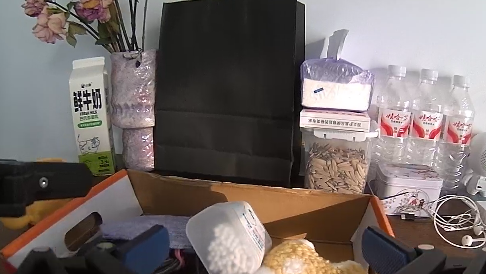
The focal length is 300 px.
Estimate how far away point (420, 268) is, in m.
0.073
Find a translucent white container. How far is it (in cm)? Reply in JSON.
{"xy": [228, 243], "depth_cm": 23.1}
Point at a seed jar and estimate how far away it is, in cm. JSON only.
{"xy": [336, 166], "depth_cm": 44.5}
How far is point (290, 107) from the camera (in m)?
0.438
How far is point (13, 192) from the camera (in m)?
0.089
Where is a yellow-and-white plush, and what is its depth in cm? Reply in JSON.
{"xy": [306, 273], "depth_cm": 22.5}
